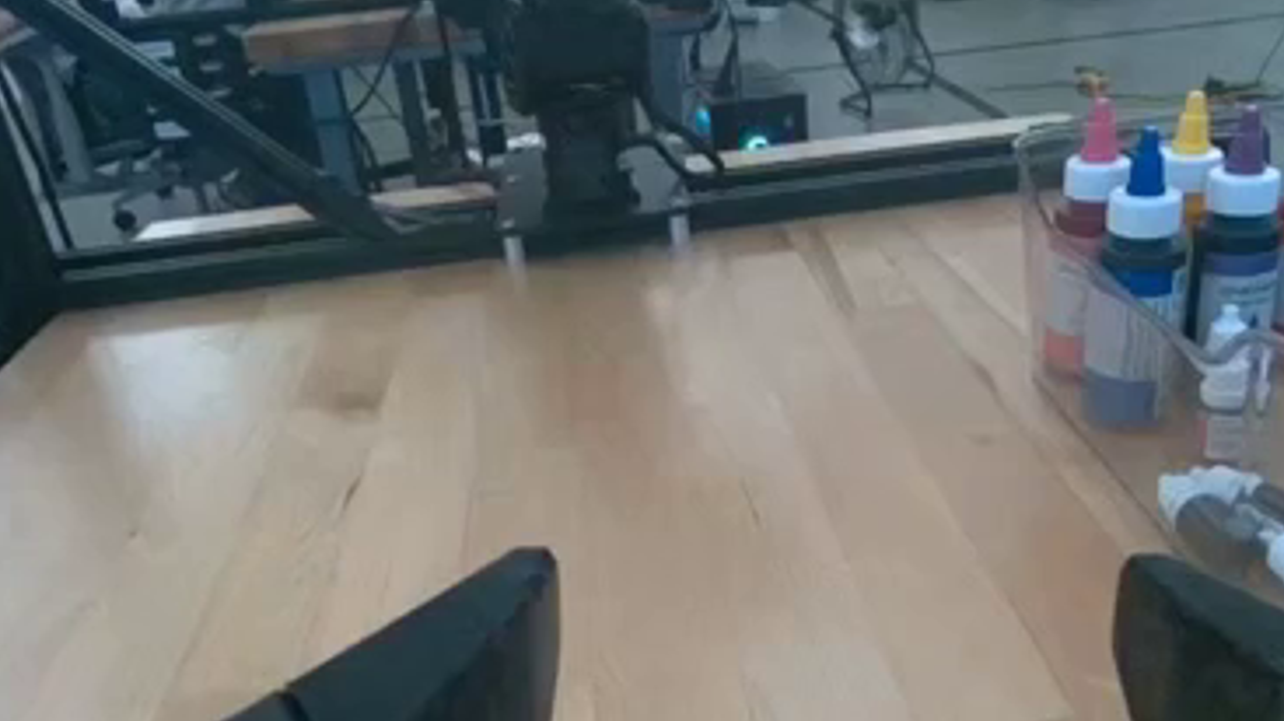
At a 6.2 cm opening, is the bottle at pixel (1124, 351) too wide for the gripper fingers? (yes/no)
Answer: No.
For horizontal centring in the photo, must the bottle travel left or right?
Answer: Left.
